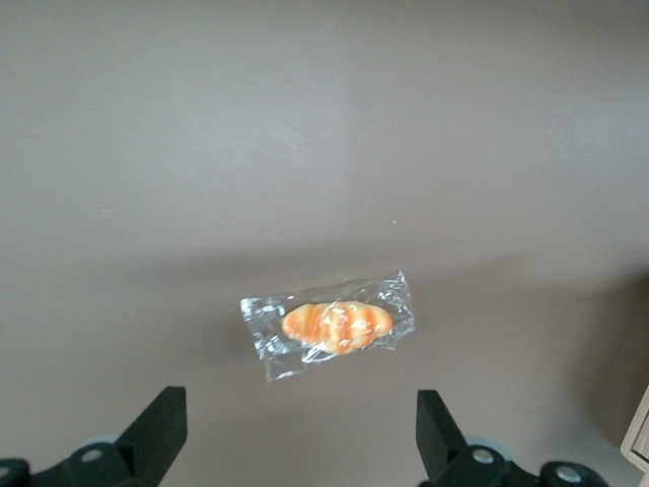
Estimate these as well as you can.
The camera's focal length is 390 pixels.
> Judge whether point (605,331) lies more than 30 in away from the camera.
No
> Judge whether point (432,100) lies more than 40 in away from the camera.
No
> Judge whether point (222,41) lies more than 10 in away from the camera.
Yes
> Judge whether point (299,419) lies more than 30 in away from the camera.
No
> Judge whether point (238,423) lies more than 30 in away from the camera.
No
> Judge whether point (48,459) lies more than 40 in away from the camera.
No
